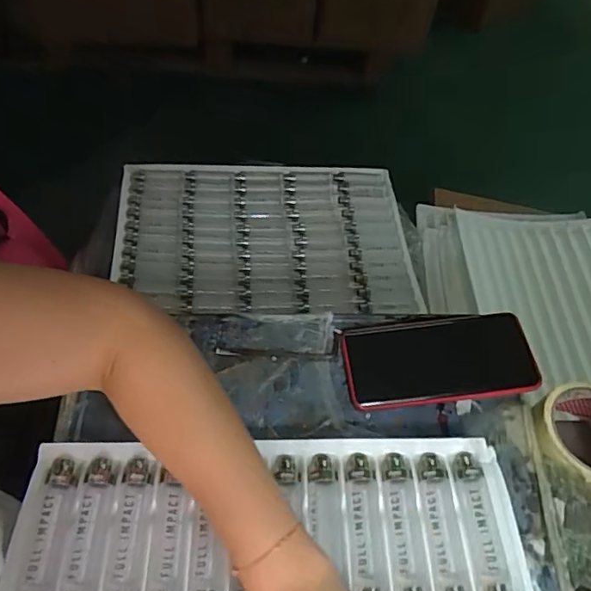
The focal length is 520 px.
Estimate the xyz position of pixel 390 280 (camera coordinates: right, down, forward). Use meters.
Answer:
(0.147, -0.023, 0.814)

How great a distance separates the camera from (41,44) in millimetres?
1693

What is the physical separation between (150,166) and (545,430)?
725 mm

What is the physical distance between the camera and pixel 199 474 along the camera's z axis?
31.7 centimetres

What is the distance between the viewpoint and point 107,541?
1.156ft

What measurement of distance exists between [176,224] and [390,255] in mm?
351

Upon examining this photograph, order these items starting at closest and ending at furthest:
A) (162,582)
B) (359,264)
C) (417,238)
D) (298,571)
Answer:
(298,571)
(162,582)
(359,264)
(417,238)

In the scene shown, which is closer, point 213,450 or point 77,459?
point 213,450

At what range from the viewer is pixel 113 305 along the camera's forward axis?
1.033 ft

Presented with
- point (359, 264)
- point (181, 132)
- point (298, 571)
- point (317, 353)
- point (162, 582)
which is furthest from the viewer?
point (181, 132)

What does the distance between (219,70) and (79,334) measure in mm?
1647

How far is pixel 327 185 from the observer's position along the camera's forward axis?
0.933 m

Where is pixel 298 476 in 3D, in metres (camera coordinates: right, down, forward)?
(0.002, 0.131, 0.381)

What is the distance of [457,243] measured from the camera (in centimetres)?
95.4

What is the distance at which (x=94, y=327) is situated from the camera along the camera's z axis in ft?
0.977

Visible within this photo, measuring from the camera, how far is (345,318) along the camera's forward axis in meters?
0.492

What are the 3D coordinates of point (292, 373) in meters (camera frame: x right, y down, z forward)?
(-0.003, 0.069, 0.465)

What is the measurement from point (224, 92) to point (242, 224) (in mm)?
1125

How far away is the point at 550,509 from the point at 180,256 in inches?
23.45

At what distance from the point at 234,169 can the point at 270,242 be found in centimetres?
16.5

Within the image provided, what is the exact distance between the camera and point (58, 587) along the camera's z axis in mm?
339

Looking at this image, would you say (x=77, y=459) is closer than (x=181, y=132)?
Yes

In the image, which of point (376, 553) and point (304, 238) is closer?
point (376, 553)
